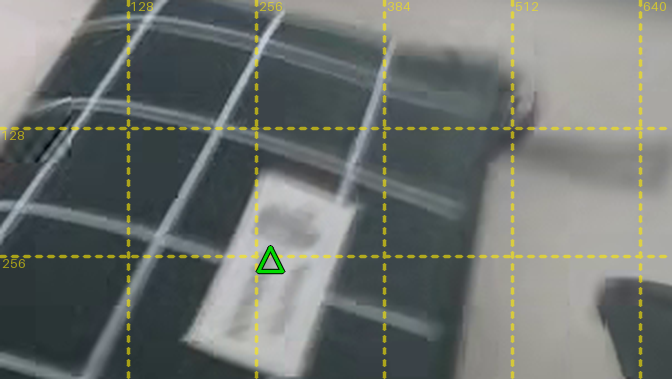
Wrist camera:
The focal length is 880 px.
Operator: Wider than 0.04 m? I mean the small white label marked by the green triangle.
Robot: No.
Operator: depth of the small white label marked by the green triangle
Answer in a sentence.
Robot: In this image, the depth of the small white label marked by the green triangle is roughly 0.198 m.
